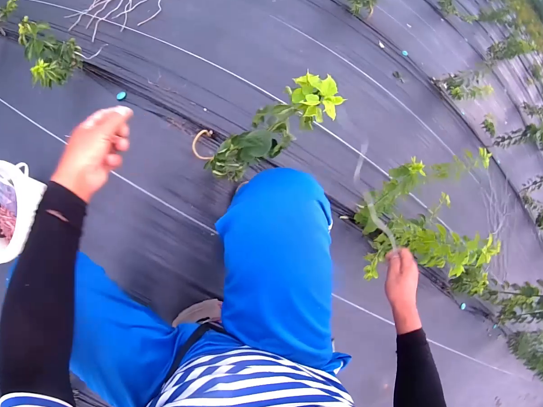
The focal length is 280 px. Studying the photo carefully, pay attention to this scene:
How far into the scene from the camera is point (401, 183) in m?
0.573

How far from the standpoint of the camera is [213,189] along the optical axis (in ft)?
2.433

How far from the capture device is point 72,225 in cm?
24.3

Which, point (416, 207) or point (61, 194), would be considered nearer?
point (61, 194)

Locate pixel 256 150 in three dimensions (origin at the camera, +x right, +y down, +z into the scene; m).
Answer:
(-0.025, -0.095, 0.488)

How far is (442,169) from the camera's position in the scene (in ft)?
2.173

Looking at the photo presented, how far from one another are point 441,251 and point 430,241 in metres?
0.039

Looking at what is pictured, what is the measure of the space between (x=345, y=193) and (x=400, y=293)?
1.485ft

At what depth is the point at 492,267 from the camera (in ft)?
3.056

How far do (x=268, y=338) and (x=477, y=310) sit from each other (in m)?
1.116

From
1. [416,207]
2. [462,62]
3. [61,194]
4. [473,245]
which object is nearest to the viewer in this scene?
[61,194]

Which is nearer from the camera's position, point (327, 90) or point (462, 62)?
point (327, 90)

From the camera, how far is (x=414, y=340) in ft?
1.240

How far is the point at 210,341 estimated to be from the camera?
395mm

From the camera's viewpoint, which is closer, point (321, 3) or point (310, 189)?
point (310, 189)

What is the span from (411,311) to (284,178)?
1.069 feet

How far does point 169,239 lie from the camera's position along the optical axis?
2.358ft

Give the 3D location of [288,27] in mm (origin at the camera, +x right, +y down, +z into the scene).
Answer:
(88, -693, 933)

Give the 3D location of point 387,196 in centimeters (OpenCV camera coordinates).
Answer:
(30.2, -1.9, 67.5)

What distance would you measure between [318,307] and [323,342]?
3.60 inches

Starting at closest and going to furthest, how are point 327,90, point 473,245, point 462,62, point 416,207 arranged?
point 327,90 < point 473,245 < point 416,207 < point 462,62

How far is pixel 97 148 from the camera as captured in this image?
274 millimetres

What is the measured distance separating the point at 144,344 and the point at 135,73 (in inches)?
29.14
